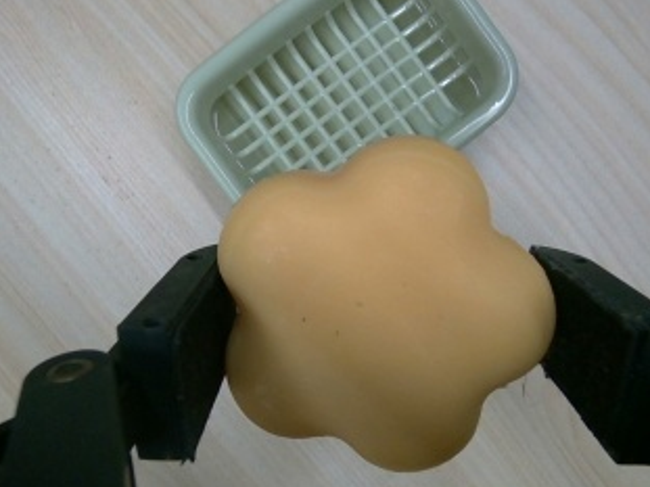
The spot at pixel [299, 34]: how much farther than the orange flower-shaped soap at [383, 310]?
about 11.9 centimetres
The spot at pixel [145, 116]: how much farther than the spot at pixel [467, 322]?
about 14.2 centimetres
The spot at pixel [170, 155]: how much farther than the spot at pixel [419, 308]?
about 14.2 centimetres
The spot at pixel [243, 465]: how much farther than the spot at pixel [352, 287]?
about 14.8 centimetres
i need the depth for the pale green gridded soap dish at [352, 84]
about 19.3 centimetres
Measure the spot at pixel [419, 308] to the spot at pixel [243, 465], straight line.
about 18.4 centimetres
